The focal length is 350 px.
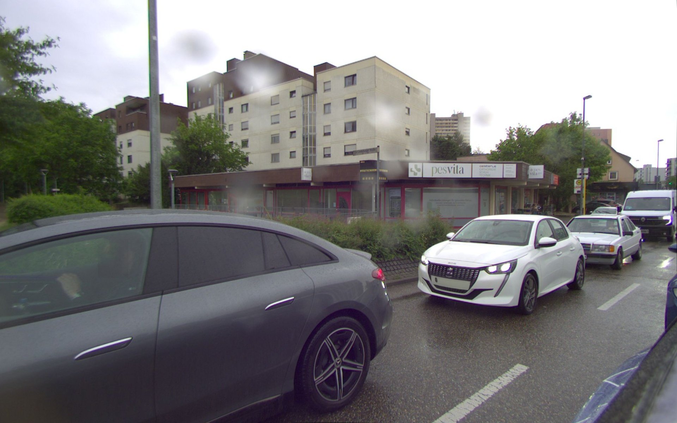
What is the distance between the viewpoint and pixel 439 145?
67734 mm

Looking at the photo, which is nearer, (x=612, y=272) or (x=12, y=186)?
(x=612, y=272)

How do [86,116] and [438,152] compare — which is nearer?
[86,116]

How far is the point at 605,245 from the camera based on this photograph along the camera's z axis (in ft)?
29.9

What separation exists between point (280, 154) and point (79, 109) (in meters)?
44.5

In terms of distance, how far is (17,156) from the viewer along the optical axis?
116 feet

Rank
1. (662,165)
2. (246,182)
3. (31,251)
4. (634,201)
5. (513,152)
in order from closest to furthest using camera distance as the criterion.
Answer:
(31,251)
(634,201)
(246,182)
(513,152)
(662,165)

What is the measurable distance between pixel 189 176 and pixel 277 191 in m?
11.6

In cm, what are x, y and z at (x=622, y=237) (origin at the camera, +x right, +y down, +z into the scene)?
(760, 75, 922)

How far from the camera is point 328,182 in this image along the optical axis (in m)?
25.1

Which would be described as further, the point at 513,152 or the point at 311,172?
the point at 513,152

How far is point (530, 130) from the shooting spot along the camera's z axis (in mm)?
42552

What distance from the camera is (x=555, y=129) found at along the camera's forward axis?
49.3m

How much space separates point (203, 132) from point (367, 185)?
2832 cm

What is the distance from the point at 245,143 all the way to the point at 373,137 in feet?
56.3

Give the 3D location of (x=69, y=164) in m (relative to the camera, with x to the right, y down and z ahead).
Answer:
(-26.20, -4.10, 34.69)

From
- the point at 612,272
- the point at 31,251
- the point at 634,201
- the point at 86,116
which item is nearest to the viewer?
the point at 31,251

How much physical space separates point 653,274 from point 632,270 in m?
0.52

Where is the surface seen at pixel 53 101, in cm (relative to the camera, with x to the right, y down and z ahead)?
(-490, -178, 610)

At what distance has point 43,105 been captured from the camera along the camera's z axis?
19.2ft

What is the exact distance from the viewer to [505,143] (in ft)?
142

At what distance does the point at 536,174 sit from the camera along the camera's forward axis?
22.1 m

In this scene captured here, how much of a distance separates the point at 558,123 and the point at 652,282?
4322cm
